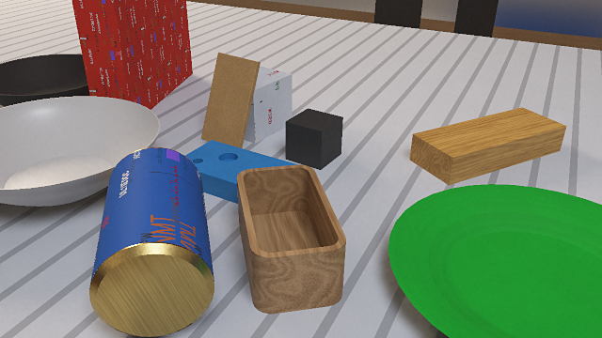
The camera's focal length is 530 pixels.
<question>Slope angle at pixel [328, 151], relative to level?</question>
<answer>roughly 90°</answer>
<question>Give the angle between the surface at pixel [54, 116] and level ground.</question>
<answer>roughly 46°</answer>
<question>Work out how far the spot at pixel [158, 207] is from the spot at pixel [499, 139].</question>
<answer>roughly 0.320 metres</answer>
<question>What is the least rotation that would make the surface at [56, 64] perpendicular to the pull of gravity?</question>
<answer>roughly 54°</answer>
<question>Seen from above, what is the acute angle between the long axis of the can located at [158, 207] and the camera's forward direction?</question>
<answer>roughly 13°</answer>
